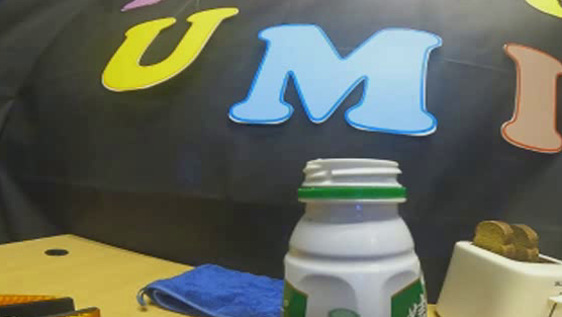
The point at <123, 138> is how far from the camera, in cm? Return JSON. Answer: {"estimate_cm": 73.7}
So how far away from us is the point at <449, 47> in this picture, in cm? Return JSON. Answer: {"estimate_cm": 56.6}
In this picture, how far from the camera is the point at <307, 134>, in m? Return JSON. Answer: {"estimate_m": 0.610}
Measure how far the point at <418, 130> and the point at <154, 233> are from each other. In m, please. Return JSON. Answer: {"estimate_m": 0.590}
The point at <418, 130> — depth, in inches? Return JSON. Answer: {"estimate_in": 21.8}
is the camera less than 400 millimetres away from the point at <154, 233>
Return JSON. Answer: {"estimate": false}
